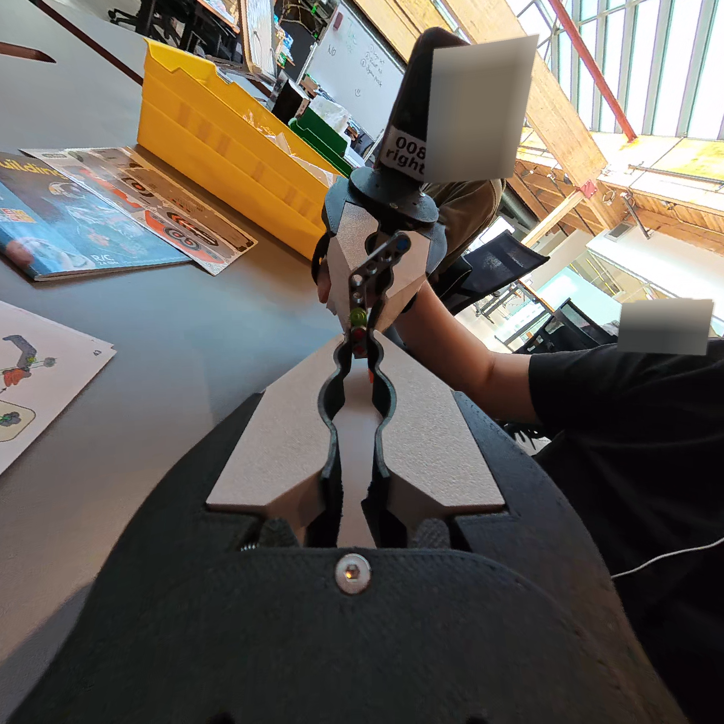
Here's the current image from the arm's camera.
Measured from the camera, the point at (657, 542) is 27 cm away.
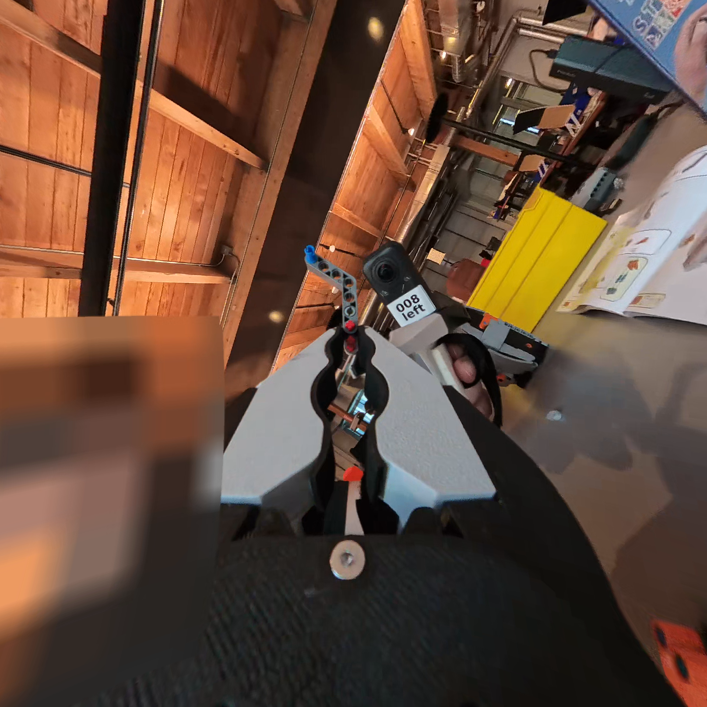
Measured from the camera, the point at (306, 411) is 9 cm away.
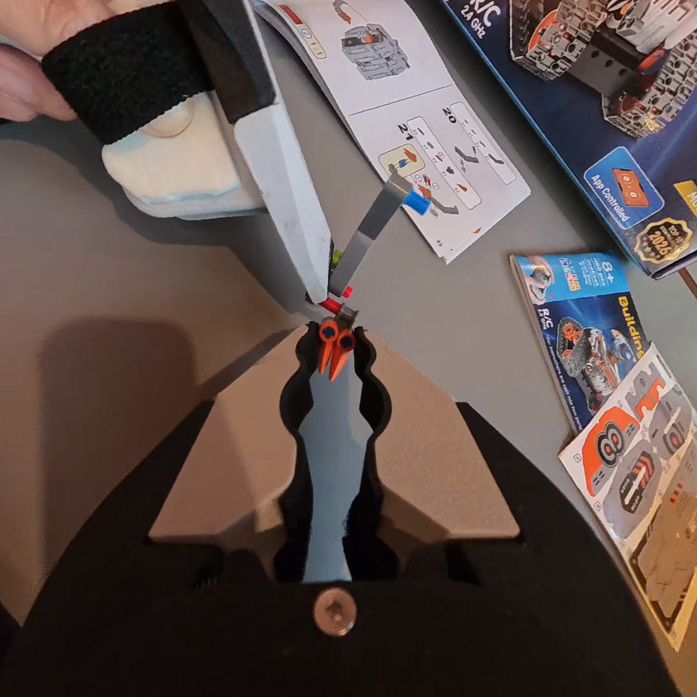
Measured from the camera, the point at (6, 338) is 12 cm away.
